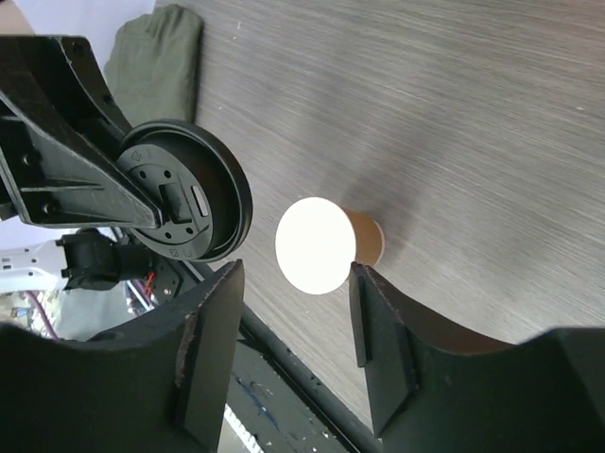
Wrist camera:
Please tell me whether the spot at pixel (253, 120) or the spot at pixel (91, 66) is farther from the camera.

The spot at pixel (253, 120).

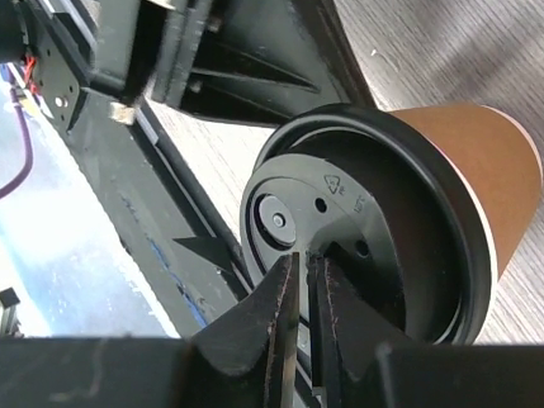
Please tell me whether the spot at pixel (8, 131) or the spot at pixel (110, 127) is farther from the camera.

The spot at pixel (8, 131).

